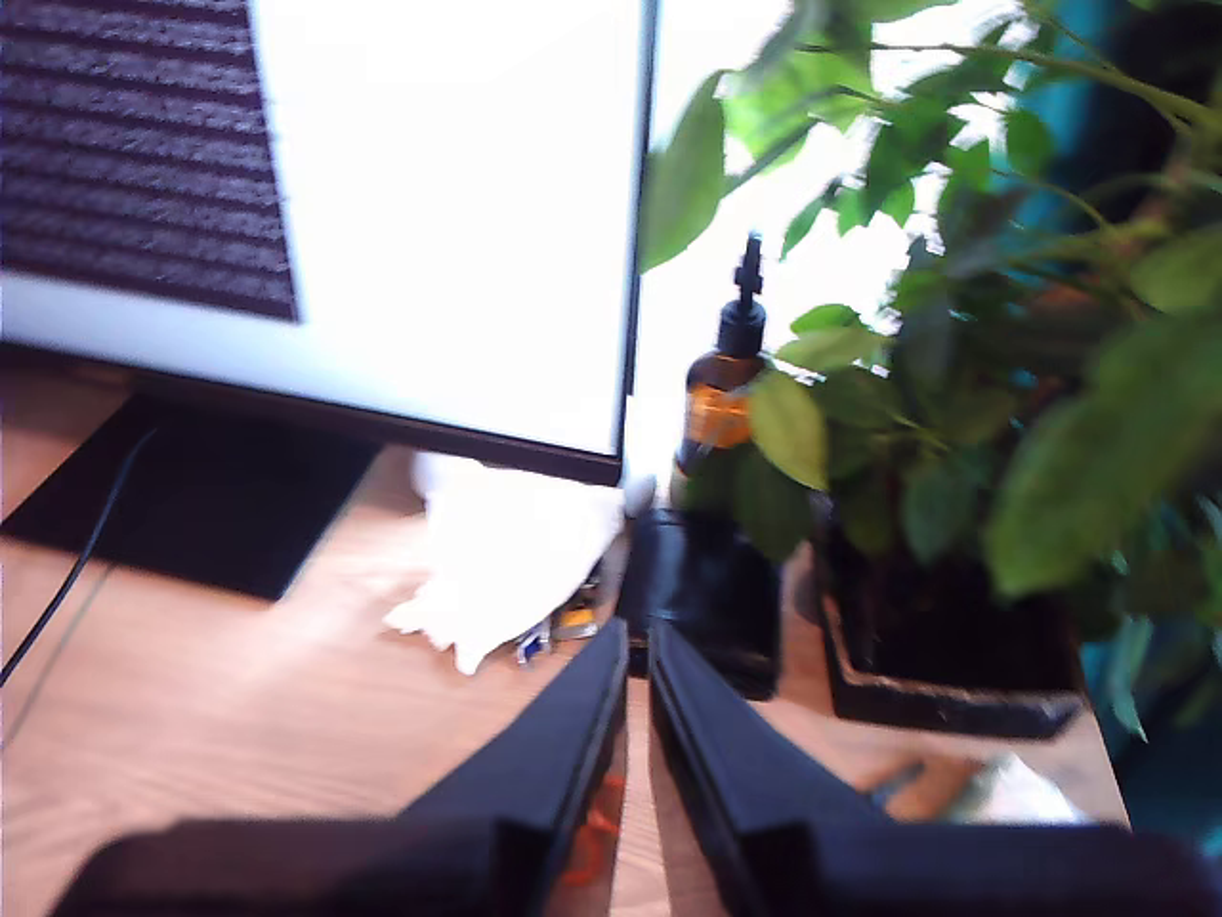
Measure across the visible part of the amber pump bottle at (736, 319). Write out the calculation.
Actual size ~ 13.2 cm
Opposite edges: (706, 461), (755, 234)
Size in pixels = sqrt((755 - 706)**2 + (461 - 234)**2) = 232 px
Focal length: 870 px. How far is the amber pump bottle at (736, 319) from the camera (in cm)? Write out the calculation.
Distance = focal length * actual size / size in pixels = 870 * 13.2 / 232 = 49.5 cm
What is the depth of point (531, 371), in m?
0.40
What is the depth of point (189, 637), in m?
0.47
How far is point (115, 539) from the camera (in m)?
0.52
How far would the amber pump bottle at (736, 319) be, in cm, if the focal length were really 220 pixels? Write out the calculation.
Distance = focal length * actual size / size in pixels = 220 * 13.2 / 232 = 12.5 cm
